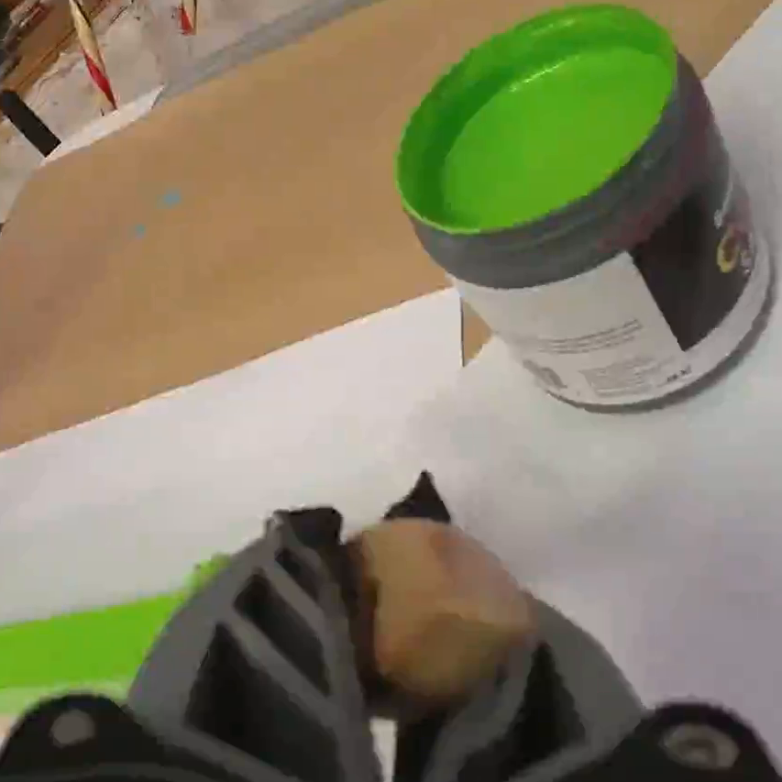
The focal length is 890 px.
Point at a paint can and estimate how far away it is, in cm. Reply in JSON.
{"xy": [567, 171], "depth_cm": 18.6}
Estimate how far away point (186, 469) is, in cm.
31.0
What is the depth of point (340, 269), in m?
0.327
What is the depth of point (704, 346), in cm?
20.4
